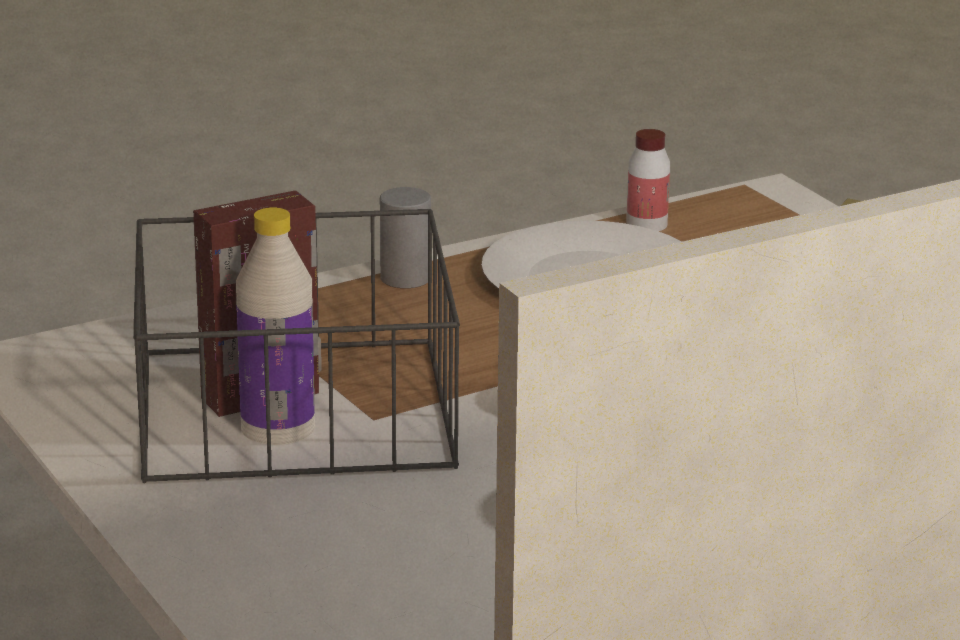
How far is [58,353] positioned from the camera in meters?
2.31

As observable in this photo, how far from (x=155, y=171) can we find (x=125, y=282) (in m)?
0.47

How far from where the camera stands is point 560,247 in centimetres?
252.6

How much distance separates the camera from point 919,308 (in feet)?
4.62

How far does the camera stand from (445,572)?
77.69 inches

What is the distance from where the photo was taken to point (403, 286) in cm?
244.8

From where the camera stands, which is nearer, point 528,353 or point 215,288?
point 528,353

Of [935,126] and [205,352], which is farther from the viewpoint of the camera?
[935,126]

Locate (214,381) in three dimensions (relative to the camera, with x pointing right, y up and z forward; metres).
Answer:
(-0.232, -0.054, 2.194)

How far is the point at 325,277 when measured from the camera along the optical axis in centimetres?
247.3

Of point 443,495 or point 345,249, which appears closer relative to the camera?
point 443,495

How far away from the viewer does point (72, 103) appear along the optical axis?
4.70 meters

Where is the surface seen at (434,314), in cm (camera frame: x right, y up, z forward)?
(-4.1, 0.5, 227.1)

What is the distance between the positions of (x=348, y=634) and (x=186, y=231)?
2337 millimetres

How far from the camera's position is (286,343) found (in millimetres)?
2119

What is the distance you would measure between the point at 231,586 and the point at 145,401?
0.905 ft

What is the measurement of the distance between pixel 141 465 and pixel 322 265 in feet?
6.46

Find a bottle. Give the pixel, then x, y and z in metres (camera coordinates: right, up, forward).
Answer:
[291, 356], at (-0.160, -0.031, 2.127)
